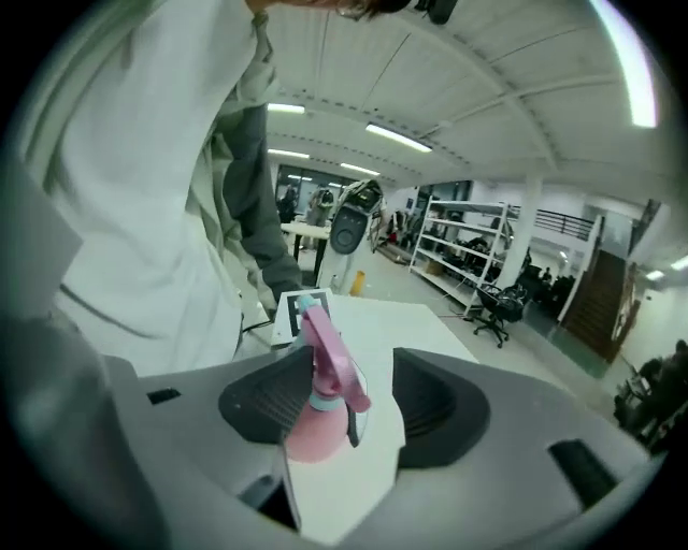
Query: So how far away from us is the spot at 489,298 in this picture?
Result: 176.3 centimetres.
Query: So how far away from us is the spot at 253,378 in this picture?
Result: 5.9 centimetres.
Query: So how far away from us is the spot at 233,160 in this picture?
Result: 19.7 centimetres.
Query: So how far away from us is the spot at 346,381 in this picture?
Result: 9.5 centimetres.
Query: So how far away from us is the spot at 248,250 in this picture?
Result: 29.0 centimetres.
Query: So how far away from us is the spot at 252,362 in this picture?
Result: 7.1 centimetres.
